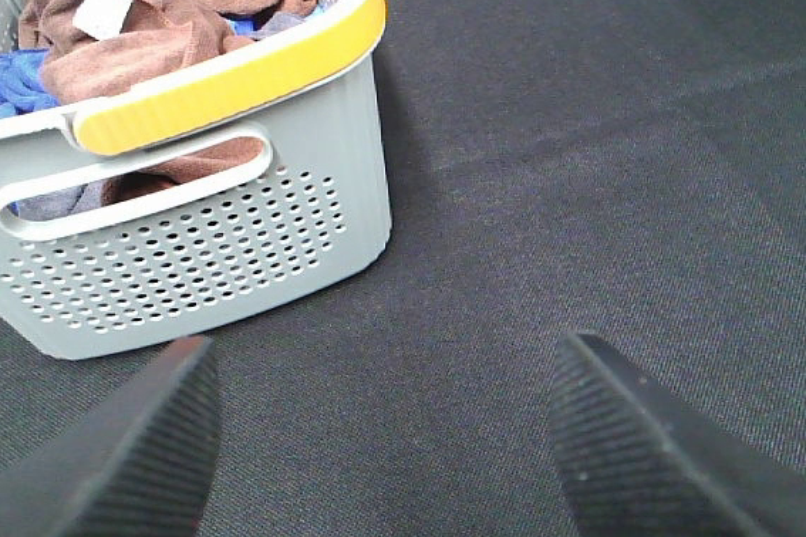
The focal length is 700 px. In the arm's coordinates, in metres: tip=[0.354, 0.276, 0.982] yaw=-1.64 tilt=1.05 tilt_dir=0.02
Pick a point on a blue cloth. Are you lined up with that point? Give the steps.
Blue cloth: pixel (10, 83)
Spot straight below the gripper: below the image
Gap right in the image ≈ -0.275 m
Gap up in the image ≈ 0.310 m
Image right, in the arm's axes = (cos(yaw), sin(yaw)) = (cos(-1.64), sin(-1.64)) = (-0.069, -0.998)
Image up, in the arm's axes = (-sin(yaw), cos(yaw)) = (0.998, -0.069)
Move = gap right × image right + gap up × image up = -0.275 × (-0.069, -0.998) + 0.310 × (0.998, -0.069) = (0.328, 0.253) m
New position = tip + move = (0.354, 0.276) + (0.328, 0.253) = (0.682, 0.529) m
Length of the move = √(0.328² + 0.253²) = 0.414 m
Lined up (within 0.02 m)? 0.414 ≥ 0.02, so no
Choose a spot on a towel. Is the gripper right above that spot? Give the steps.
Towel: pixel (172, 31)
Spot straight below the gripper: below the image
Gap right in the image ≈ -0.155 m
Gap up in the image ≈ 0.316 m
Image right, in the arm's axes = (cos(yaw), sin(yaw)) = (cos(-1.64), sin(-1.64)) = (-0.069, -0.998)
Image up, in the arm's axes = (-sin(yaw), cos(yaw)) = (0.998, -0.069)
Move = gap right × image right + gap up × image up = -0.155 × (-0.069, -0.998) + 0.316 × (0.998, -0.069) = (0.326, 0.133) m
New position = tip + move = (0.354, 0.276) + (0.326, 0.133) = (0.680, 0.409) m
Length of the move = √(0.326² + 0.133²) = 0.352 m
Lined up (within 0.02 m)? 0.352 ≥ 0.02, so no
